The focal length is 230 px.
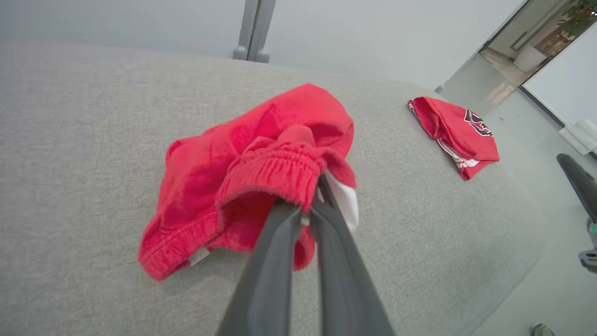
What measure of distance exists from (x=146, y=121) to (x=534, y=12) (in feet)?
16.70

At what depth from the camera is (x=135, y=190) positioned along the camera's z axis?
200 millimetres

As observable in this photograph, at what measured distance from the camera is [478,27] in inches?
35.66

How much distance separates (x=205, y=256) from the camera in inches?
7.38

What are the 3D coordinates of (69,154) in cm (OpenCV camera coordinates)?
(-20.5, -0.5, 19.7)

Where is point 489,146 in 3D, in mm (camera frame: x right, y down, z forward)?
(437, -30, 505)

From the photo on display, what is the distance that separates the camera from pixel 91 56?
280mm

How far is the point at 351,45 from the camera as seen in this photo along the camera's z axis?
0.79 metres

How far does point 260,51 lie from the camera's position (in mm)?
694

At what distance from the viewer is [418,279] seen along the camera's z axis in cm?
26.5

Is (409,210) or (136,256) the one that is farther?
(409,210)

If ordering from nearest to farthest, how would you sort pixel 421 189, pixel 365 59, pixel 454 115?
pixel 421 189
pixel 454 115
pixel 365 59

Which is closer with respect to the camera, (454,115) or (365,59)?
(454,115)

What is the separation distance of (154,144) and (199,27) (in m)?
0.49

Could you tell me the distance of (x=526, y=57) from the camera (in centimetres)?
322.0

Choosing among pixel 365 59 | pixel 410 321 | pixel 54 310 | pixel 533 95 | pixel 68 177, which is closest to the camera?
pixel 54 310

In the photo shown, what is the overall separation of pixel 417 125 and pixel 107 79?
51.9cm

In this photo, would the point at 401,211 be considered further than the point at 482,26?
No

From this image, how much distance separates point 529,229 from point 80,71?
772 mm

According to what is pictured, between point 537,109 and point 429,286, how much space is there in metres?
4.02

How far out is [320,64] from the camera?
0.81 metres

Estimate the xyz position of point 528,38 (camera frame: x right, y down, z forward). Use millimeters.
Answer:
(3469, -1834, 3216)

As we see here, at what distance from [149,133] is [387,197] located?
0.975ft
